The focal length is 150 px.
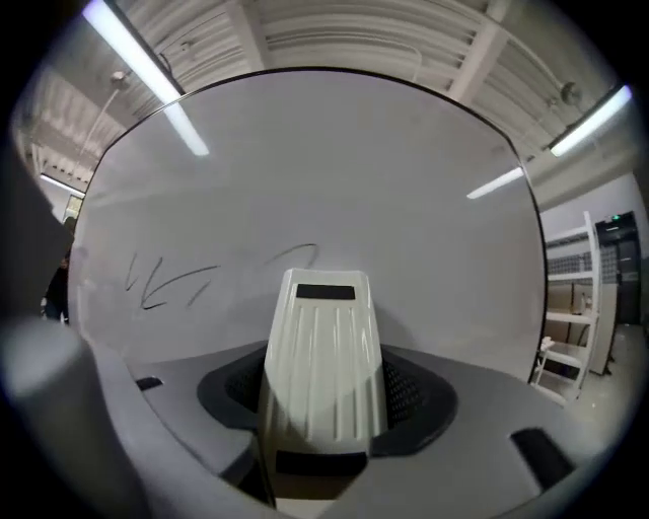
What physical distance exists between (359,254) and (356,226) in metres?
0.02

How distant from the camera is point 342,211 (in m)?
0.13

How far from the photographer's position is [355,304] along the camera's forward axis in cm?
9.1

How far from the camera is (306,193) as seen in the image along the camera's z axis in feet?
0.42

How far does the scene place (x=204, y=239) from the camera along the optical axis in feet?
0.38

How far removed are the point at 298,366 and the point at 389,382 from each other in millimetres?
49

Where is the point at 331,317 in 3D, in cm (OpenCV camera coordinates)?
(0.3, 3.4, 8.6)

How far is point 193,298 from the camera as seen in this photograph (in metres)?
0.10

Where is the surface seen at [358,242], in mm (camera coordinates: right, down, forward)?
(26, -14, 121)

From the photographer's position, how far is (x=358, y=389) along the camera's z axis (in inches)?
2.45

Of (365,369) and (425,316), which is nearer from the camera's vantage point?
(365,369)

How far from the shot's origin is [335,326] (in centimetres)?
8.2

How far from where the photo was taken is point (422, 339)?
104mm

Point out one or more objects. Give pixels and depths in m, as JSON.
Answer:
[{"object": "cream ribbed plastic eraser", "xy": [322, 340], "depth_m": 0.078}]

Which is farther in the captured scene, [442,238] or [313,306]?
[442,238]

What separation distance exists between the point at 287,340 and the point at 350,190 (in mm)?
127

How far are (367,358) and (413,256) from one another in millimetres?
89
